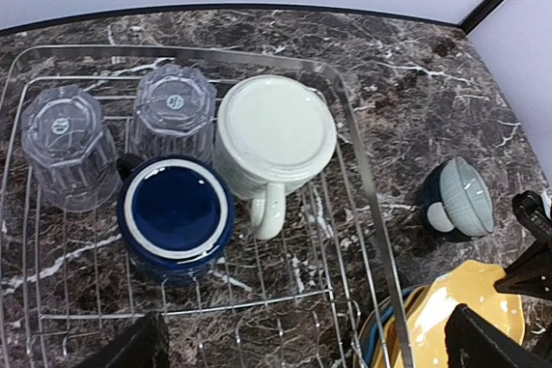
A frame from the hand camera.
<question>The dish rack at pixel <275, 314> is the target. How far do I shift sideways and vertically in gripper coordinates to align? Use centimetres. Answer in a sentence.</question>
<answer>To center the dish rack at pixel <275, 314> on the tool axis, the gripper moves 2.9 cm left and 18.3 cm down.</answer>
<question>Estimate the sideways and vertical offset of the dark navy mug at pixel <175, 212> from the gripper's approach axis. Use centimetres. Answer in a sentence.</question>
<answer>To center the dark navy mug at pixel <175, 212> on the tool axis, the gripper moves 8.7 cm left and 3.1 cm down.</answer>
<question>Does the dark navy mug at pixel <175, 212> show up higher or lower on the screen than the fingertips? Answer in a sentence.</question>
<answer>The dark navy mug at pixel <175, 212> is higher in the photo.</answer>
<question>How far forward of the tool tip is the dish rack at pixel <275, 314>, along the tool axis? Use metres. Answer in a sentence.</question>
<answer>To be level with the dish rack at pixel <275, 314>, the gripper must still advance 0.153 m.</answer>
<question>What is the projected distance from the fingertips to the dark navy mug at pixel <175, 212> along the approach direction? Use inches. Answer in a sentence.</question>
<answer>Projected onto the approach axis, the distance from the fingertips to the dark navy mug at pixel <175, 212> comes to 4.4 in.</answer>
